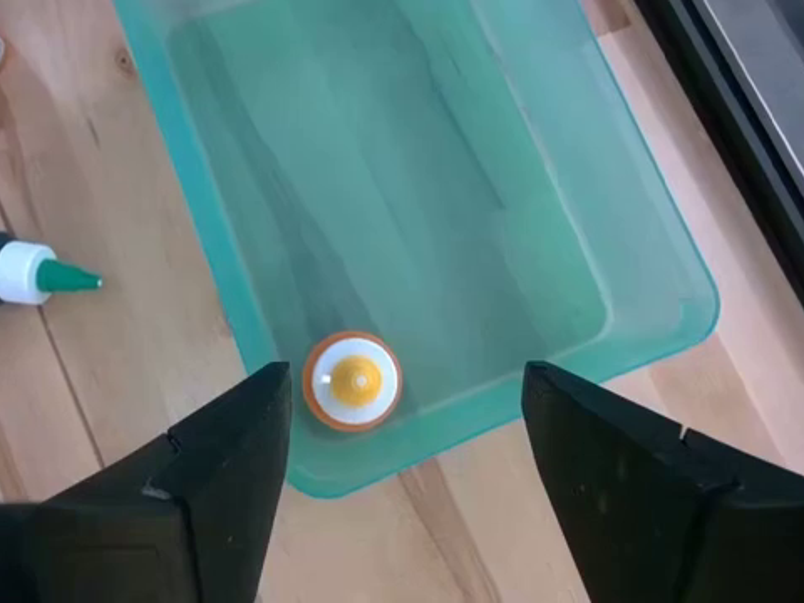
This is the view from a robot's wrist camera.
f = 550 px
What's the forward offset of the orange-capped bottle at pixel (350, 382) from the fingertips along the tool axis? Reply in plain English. Moving straight along its axis, the tool tip reaches the level of the orange-capped bottle at pixel (350, 382) after 5.0 cm.
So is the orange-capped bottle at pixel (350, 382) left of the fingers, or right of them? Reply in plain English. Relative to the gripper, the orange-capped bottle at pixel (350, 382) is on the left.
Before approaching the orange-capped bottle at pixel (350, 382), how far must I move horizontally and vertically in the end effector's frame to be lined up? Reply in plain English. Aligning the claw with the orange-capped bottle at pixel (350, 382) in the tool frame takes 1.6 cm left and 2.5 cm down.
